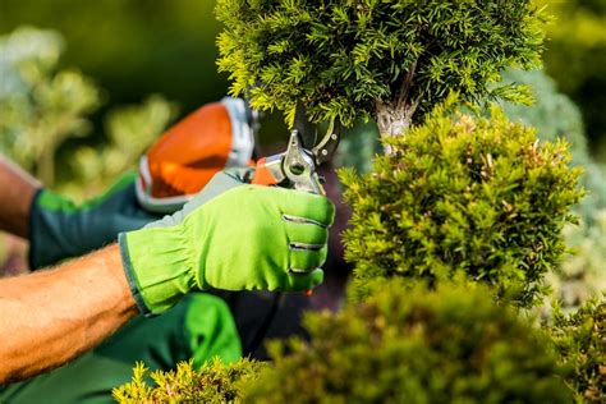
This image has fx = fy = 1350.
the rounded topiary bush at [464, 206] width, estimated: 0.16 m
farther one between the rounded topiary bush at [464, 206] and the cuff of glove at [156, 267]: the cuff of glove
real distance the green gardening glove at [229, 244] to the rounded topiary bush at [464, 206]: 0.22 m
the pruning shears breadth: 0.05 m
